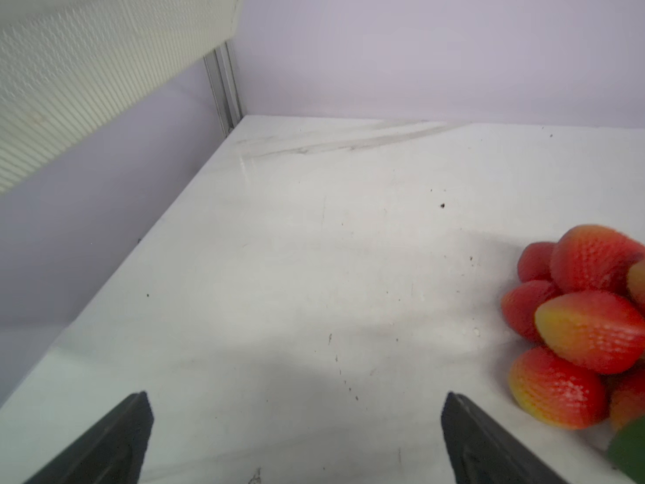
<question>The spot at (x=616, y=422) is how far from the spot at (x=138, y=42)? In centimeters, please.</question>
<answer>28.4 cm</answer>
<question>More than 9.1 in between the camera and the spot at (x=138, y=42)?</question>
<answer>no</answer>
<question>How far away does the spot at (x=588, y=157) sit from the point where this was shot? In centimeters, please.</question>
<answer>32.2 cm</answer>
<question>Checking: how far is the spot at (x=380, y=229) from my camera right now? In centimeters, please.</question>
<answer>27.2 cm</answer>
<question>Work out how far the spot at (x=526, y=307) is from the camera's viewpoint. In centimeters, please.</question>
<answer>18.8 cm</answer>
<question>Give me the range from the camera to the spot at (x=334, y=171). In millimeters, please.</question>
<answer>335 mm</answer>
